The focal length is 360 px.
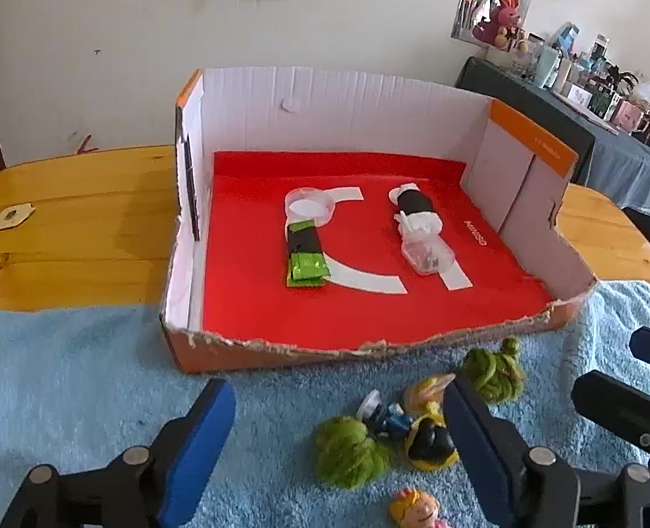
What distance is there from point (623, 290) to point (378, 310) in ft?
0.91

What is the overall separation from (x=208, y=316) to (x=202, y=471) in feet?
0.43

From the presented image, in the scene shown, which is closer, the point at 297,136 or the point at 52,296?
the point at 52,296

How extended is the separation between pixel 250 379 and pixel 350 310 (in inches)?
2.93

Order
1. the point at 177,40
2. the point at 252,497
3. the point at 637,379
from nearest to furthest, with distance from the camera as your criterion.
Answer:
the point at 252,497 < the point at 637,379 < the point at 177,40

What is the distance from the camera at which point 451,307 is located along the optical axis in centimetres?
23.0

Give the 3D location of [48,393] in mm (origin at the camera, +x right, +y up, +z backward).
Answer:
(-158, -69, -151)

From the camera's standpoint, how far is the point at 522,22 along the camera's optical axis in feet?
3.11

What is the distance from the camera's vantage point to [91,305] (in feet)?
0.67

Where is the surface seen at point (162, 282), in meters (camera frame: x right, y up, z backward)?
(-0.110, -0.011, -0.228)

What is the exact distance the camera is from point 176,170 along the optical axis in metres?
0.19

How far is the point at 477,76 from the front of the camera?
1.03m

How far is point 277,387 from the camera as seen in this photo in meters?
0.18

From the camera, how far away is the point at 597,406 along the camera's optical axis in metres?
0.09

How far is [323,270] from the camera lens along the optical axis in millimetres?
232

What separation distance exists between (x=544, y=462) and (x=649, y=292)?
15.04 inches

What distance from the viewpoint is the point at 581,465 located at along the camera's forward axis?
0.15 m

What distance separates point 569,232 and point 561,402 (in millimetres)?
249

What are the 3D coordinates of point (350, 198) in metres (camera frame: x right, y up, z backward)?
(0.022, 0.058, -0.312)

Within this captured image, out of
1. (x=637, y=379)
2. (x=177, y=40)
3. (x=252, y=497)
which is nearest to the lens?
(x=252, y=497)

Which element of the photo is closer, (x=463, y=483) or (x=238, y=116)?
(x=463, y=483)

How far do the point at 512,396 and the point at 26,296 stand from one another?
1.087 ft

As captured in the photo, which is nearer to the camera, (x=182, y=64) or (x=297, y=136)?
(x=297, y=136)
